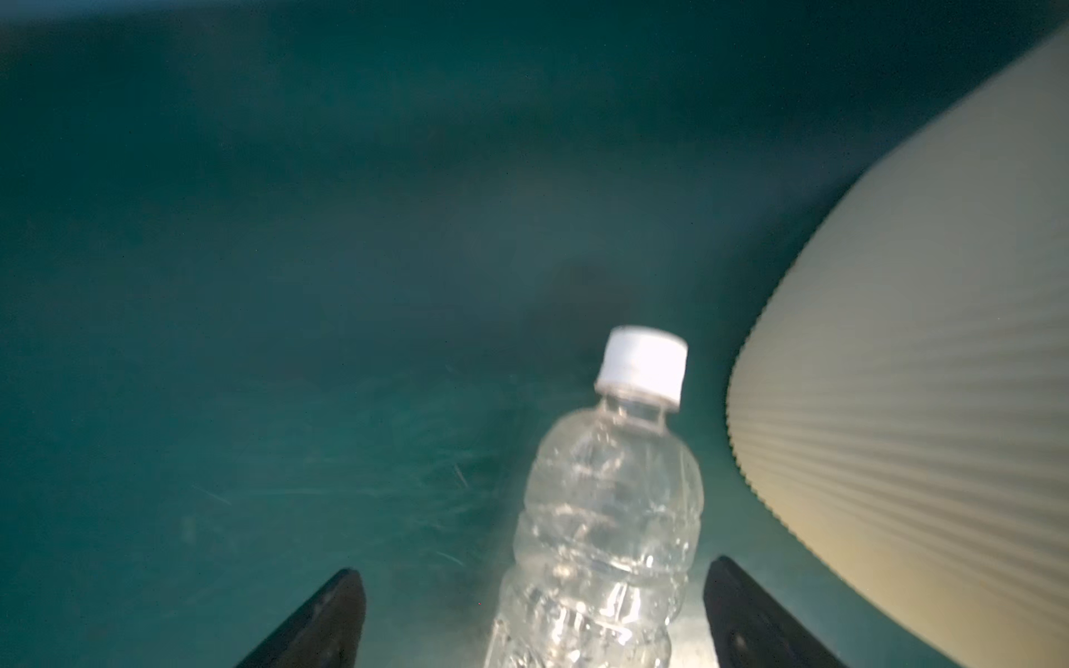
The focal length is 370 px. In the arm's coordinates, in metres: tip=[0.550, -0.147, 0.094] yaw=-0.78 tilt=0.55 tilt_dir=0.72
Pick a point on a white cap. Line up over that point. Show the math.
White cap: at (643, 365)
Going straight down, the gripper lands at: (516, 497)
Gap right in the picture ≈ 0.046 m
Gap up in the picture ≈ 0.053 m
Picture right, in the arm's axes = (cos(yaw), sin(yaw)) = (cos(-0.78), sin(-0.78)) = (0.711, -0.703)
Picture up, in the arm's axes = (-sin(yaw), cos(yaw)) = (0.703, 0.711)
Move = gap right × picture right + gap up × picture up = 0.046 × (0.711, -0.703) + 0.053 × (0.703, 0.711) = (0.070, 0.005) m
Target = tip + move = (0.550, -0.147) + (0.070, 0.005) = (0.620, -0.142) m
Distance to move = √(0.070² + 0.005²) = 0.070 m
Already lined up (within 0.02 m)? 0.070 ≥ 0.02, so no
